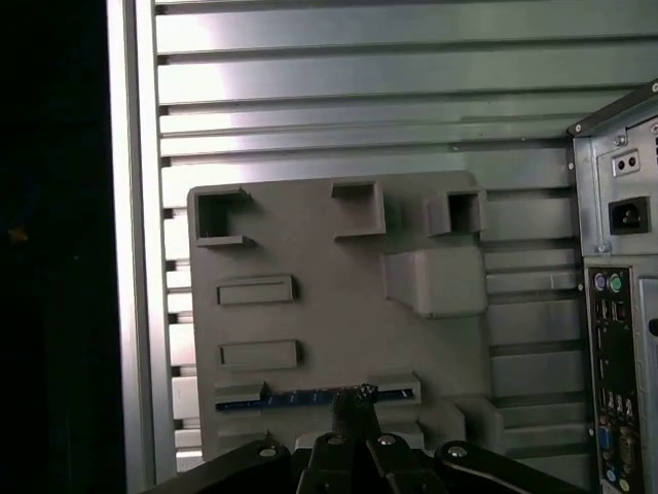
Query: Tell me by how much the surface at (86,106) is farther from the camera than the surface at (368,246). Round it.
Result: about 0.80 m
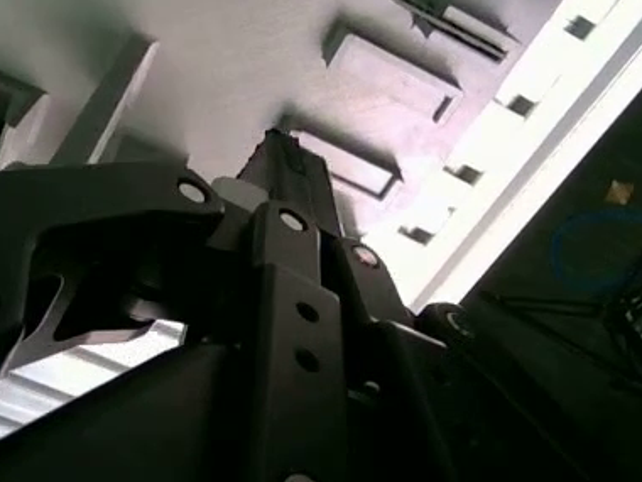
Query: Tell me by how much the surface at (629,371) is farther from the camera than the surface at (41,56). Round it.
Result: about 0.94 m
